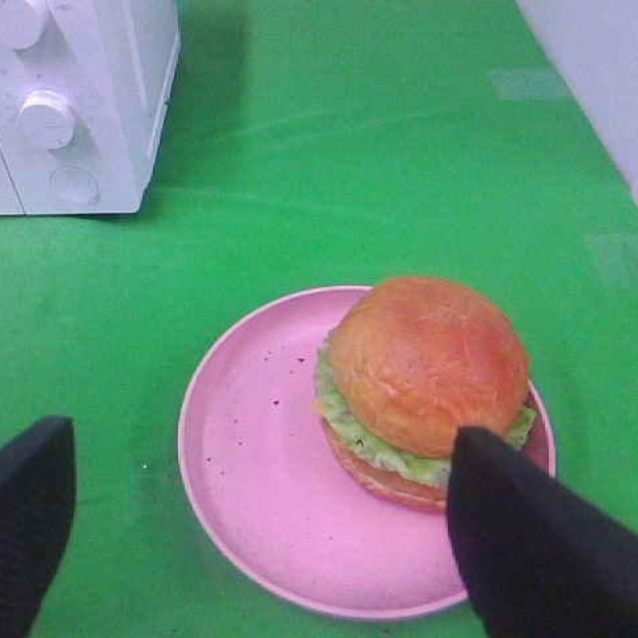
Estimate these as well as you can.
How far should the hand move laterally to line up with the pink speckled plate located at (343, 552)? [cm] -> Right by 4.3 centimetres
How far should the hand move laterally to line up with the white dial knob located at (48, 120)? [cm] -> Left by 14.0 centimetres
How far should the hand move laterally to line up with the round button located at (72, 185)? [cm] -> Left by 14.1 centimetres
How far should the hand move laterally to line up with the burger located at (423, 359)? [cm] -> Right by 7.8 centimetres
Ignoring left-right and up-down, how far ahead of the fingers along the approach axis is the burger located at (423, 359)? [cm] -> ~18.7 centimetres
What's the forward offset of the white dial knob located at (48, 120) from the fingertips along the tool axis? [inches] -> ~14.1 inches
